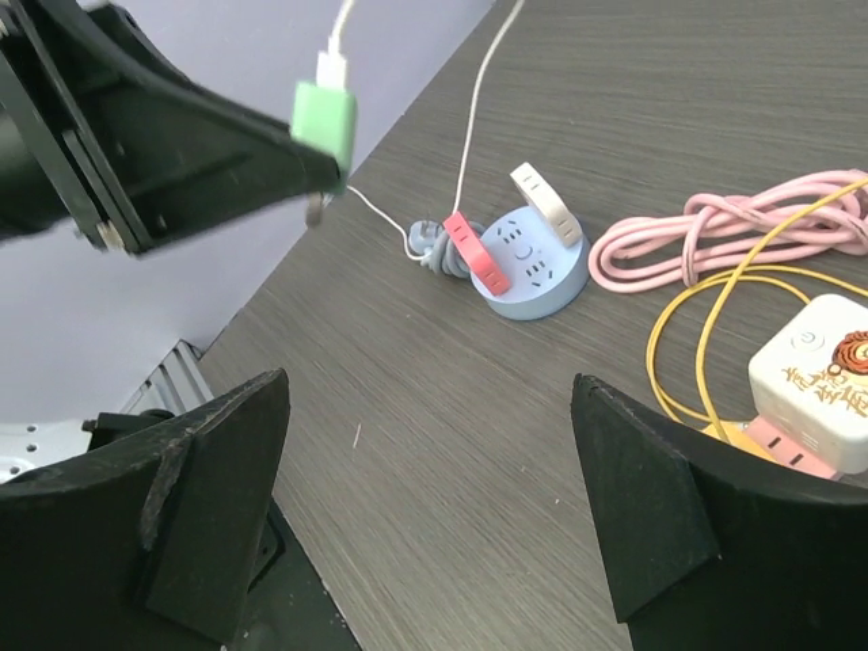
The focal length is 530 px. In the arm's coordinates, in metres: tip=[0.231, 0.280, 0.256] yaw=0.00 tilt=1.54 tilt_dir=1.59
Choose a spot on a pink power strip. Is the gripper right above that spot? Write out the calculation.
Pink power strip: at (784, 450)
Going straight down, the gripper lands at: (645, 566)
Offset right in the picture: about 0.089 m
Offset up in the picture: about 0.041 m
Picture right, in the arm's axes = (cos(yaw), sin(yaw)) = (cos(0.00), sin(0.00)) = (1.000, 0.000)
Picture up, in the arm's axes = (-sin(yaw), cos(yaw)) = (0.000, 1.000)
Move = offset right * picture right + offset up * picture up = 0.089 * (1.000, 0.000) + 0.041 * (0.000, 1.000) = (0.089, 0.041) m
New position = tip + move = (0.231, 0.280) + (0.089, 0.041) = (0.320, 0.321) m
Distance to move = sqrt(0.089^2 + 0.041^2) = 0.098 m
Lined up (within 0.02 m)? 0.098 >= 0.02, so no
